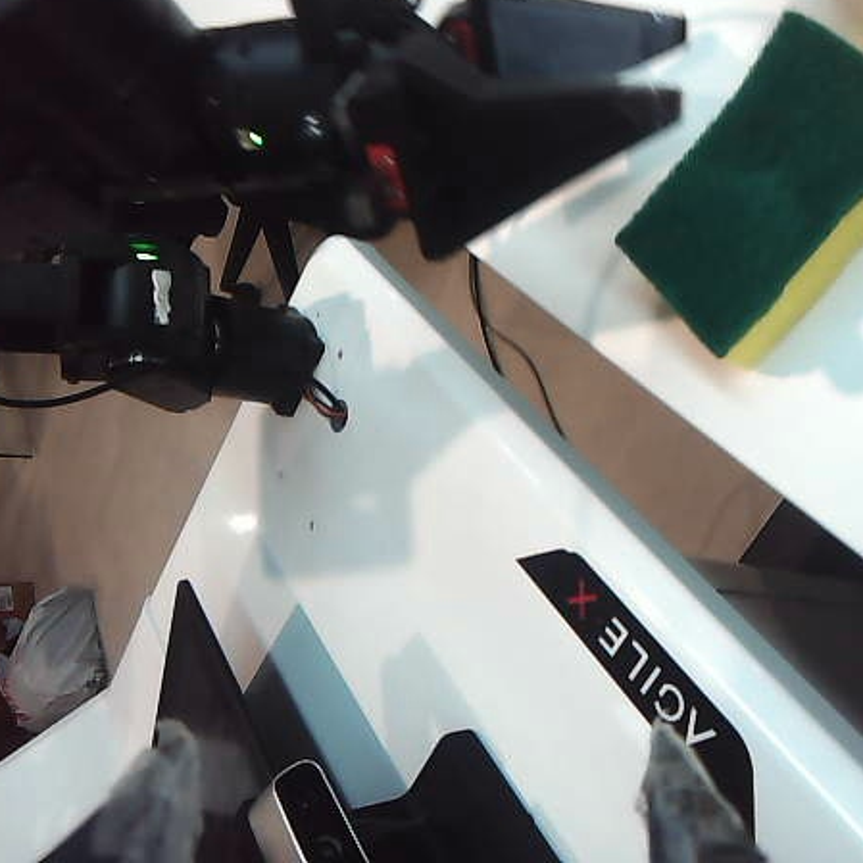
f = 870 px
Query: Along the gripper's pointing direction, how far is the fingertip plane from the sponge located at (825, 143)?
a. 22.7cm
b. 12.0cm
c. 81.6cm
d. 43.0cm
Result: a
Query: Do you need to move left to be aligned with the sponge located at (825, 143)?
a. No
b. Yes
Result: a
